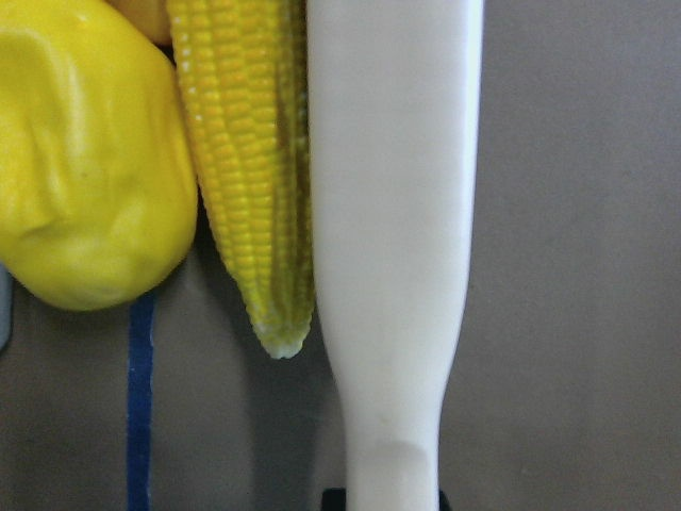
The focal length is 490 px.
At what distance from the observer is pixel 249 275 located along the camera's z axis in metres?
0.14

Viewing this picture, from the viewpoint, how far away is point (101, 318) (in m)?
0.19

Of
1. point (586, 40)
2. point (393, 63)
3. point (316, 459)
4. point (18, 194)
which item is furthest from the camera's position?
point (316, 459)

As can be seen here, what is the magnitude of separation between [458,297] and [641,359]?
150mm

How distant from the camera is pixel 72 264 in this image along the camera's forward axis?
0.13 metres

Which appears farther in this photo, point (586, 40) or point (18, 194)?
point (586, 40)

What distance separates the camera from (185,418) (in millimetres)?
202

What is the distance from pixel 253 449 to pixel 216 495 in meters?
0.03

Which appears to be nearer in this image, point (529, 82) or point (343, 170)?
point (343, 170)

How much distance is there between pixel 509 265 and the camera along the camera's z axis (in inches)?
7.77

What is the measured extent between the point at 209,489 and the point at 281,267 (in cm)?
12.6

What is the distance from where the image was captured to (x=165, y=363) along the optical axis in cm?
19.7

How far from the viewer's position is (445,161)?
0.10 meters

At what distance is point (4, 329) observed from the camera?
18.7cm

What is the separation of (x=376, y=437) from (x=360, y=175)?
56mm

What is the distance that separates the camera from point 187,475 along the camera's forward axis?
0.21 m

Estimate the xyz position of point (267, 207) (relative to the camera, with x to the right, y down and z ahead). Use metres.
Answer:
(-0.020, -0.013, 0.133)

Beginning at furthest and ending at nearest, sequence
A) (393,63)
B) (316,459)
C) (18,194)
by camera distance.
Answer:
(316,459), (18,194), (393,63)

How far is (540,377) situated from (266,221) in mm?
142

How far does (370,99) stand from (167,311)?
0.435 ft

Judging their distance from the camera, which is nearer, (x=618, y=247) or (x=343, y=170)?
(x=343, y=170)

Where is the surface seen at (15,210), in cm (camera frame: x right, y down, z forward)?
(-8.1, -1.1, 12.1)

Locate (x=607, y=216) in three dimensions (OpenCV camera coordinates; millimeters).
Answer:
(106, -15, 196)
